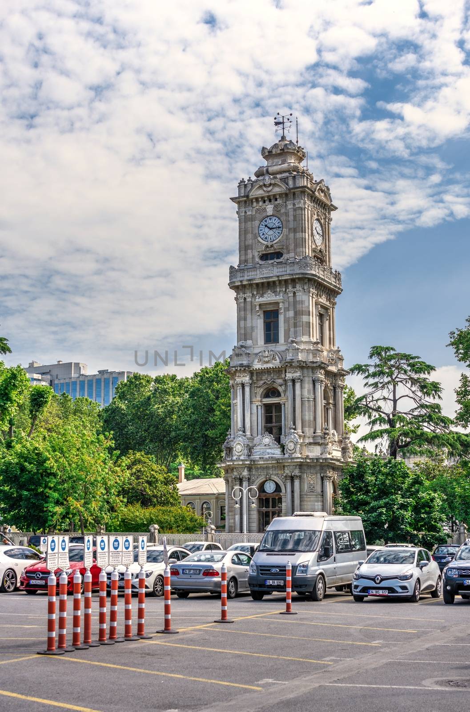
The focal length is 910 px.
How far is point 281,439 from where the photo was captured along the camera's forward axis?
185ft

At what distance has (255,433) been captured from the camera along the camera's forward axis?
57844mm

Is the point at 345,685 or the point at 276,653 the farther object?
the point at 276,653

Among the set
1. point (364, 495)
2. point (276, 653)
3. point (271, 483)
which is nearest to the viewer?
point (276, 653)

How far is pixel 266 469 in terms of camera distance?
5656cm

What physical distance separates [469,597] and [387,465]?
83.1 ft

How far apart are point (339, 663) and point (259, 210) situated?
162ft

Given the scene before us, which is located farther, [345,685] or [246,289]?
[246,289]

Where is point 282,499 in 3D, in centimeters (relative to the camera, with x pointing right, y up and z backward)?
(290, -881, -5609)

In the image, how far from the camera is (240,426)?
190ft

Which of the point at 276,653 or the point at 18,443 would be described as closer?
the point at 276,653

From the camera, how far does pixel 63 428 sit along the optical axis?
173 feet

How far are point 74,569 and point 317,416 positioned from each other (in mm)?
32753

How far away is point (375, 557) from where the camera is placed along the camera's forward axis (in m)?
25.1

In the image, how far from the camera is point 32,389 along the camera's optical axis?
5478 centimetres

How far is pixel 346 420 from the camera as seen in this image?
6994 centimetres

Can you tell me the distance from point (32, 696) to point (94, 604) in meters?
12.1

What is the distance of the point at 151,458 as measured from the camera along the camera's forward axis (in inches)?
2817

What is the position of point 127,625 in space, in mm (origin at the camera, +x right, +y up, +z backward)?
(-1753, -4404, -14938)

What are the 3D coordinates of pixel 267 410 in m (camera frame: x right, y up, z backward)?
(2.11, -3.52, -58.50)

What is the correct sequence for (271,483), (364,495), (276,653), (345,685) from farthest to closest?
(271,483) > (364,495) > (276,653) > (345,685)

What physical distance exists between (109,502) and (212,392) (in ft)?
83.3

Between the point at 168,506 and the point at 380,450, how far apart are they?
14517mm
